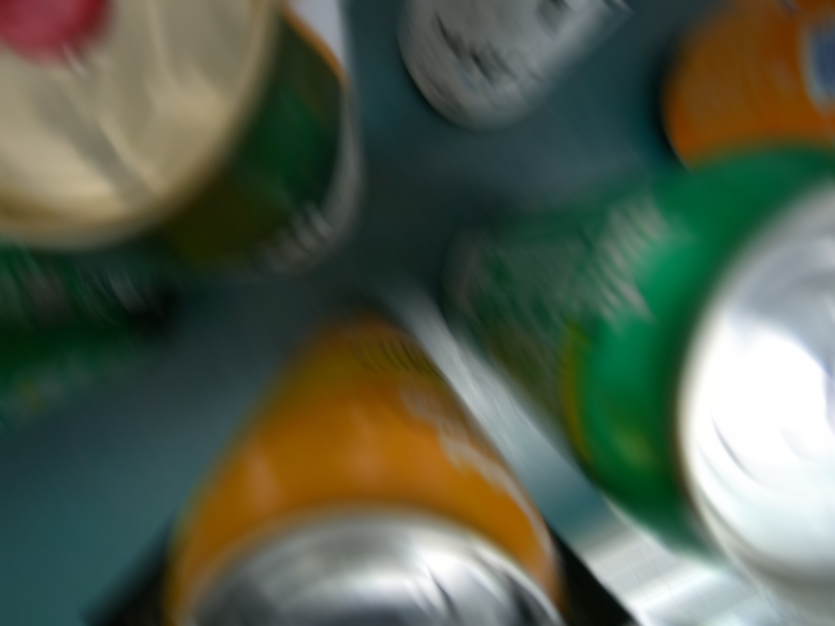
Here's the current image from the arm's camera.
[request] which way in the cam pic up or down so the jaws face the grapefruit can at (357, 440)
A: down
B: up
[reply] B: up
